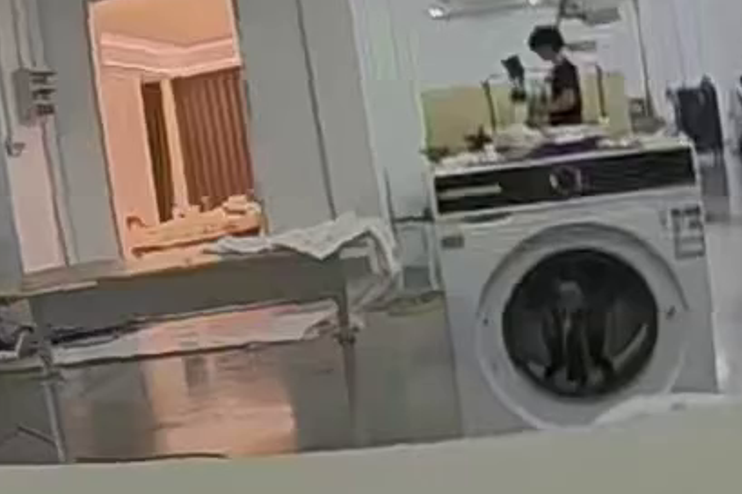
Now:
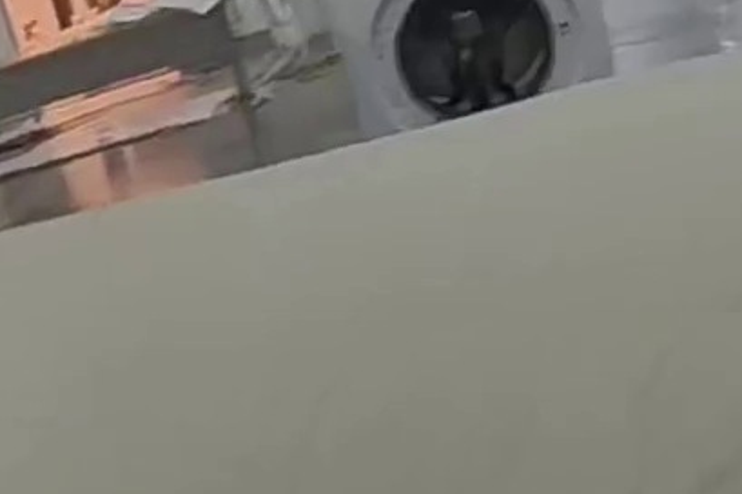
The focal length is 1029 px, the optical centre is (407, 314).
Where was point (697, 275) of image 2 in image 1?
out of view
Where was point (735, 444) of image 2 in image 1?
out of view
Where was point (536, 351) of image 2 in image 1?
out of view
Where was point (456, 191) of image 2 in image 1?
out of view
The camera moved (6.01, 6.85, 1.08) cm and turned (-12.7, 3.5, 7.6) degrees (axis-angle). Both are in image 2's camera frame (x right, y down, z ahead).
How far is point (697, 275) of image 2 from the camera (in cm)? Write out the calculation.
Same point in image 1: out of view, so can't triangulate
Depth by eye ≈ 59.8 cm
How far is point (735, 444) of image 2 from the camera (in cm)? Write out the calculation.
Same point in image 1: out of view, so can't triangulate
Depth by eye ≈ 43.2 cm
